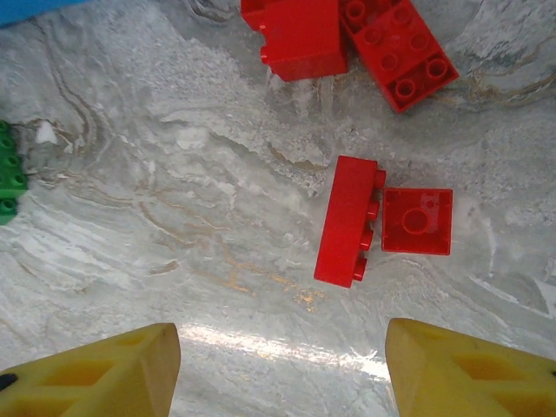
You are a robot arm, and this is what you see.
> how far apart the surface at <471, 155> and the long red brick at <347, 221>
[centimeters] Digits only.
7.6
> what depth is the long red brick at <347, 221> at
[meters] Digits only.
0.166
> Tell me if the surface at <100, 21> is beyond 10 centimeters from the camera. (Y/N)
Y
